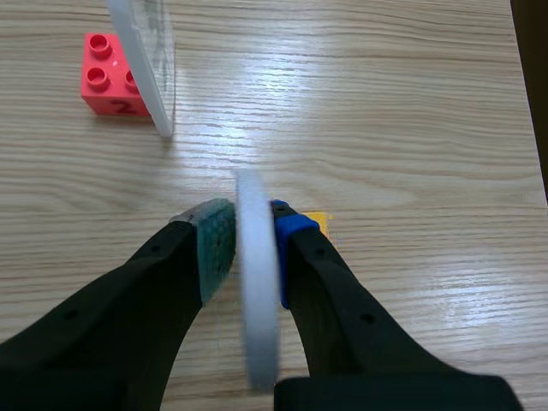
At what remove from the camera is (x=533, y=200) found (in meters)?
0.210

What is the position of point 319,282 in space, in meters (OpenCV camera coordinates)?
(0.009, 0.018, 0.077)

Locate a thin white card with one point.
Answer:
[255,292]

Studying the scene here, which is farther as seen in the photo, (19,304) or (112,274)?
(19,304)

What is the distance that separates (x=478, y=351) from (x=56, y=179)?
0.239 metres

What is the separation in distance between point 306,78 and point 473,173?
0.119 metres

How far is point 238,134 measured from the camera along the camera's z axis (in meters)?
0.184

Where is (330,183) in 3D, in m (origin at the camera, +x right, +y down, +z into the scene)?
(0.029, -0.011, 0.187)

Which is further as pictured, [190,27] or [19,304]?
[190,27]

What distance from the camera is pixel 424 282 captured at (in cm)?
18.6

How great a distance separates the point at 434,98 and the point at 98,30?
203mm

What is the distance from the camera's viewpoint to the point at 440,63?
0.219 m

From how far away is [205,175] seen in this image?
0.578ft

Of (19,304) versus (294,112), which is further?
(294,112)

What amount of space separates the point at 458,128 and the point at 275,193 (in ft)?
0.417

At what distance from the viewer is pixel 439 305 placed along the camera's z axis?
185mm

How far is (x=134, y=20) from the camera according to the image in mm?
104

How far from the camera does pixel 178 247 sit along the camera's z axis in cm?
9.3
